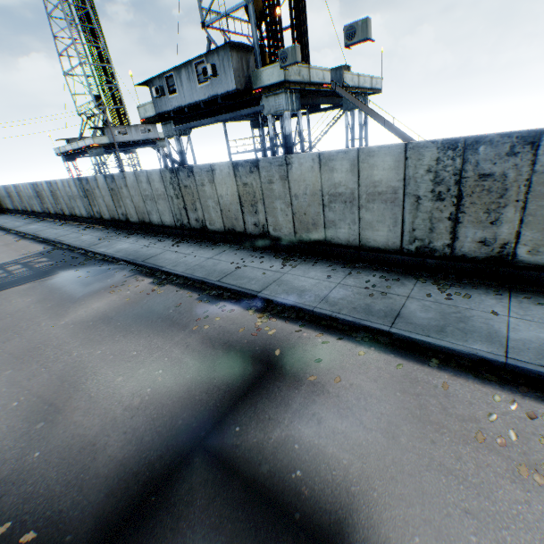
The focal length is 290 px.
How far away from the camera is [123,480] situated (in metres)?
4.22

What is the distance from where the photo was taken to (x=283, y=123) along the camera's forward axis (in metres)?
15.4

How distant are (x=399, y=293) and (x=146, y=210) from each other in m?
13.9

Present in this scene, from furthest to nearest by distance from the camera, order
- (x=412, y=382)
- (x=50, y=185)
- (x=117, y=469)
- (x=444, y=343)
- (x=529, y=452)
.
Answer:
(x=50, y=185)
(x=444, y=343)
(x=412, y=382)
(x=117, y=469)
(x=529, y=452)

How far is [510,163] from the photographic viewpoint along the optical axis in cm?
599

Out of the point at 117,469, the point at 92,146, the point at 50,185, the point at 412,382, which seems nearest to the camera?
the point at 117,469

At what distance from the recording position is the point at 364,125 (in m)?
21.0

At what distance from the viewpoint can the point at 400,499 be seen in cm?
352

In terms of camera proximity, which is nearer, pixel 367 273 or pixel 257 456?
pixel 257 456

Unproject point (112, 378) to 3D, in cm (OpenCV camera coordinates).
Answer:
(-342, 228, 620)

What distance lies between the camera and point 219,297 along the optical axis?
884cm

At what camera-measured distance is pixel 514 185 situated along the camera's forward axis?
6.09 metres

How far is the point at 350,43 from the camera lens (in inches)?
373

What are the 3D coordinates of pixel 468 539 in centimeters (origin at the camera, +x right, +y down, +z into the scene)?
(211, 287, 311)

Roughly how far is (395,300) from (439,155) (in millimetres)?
3578

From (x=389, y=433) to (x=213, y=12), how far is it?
77.1ft

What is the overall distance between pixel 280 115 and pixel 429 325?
13.4 meters

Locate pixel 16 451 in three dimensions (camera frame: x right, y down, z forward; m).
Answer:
(-4.31, 3.03, 4.91)

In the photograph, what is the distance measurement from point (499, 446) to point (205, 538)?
13.1 ft

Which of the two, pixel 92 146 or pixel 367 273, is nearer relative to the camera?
pixel 367 273

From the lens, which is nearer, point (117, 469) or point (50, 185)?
point (117, 469)

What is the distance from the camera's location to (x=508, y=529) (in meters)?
3.14

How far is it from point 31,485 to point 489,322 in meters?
8.44
